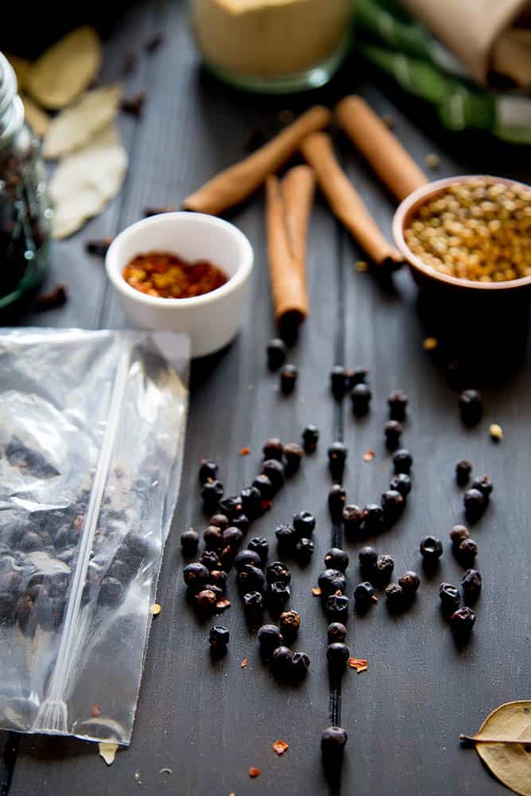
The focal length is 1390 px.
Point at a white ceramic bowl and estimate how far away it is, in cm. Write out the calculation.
Position in the image: (189, 246)
Edges: (132, 224), (239, 327)
Span in pixels = √((239 - 132)² + (327 - 224)²) = 149 px
Real span ≈ 6.4 cm
Depth = focal length · real span / span in pixels = 1390 · 6.4 / 149 = 59.7 cm
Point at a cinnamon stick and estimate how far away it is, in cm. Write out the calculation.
Position in the image: (283, 263)
Edges: (271, 174), (291, 332)
Span in pixels = √((291 - 271)² + (332 - 174)²) = 159 px
Real span ≈ 7.1 cm
Depth = focal length · real span / span in pixels = 1390 · 7.1 / 159 = 62.1 cm
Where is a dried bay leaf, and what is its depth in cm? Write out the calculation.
Position in the image: (87, 181)
Edges: (53, 236), (117, 131)
Span in pixels = √((117 - 53)² + (236 - 131)²) = 123 px
Real span ≈ 5.9 cm
Depth = focal length · real span / span in pixels = 1390 · 5.9 / 123 = 66.7 cm
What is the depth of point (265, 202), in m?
0.668
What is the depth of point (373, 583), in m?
0.527
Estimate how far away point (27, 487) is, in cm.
53.3
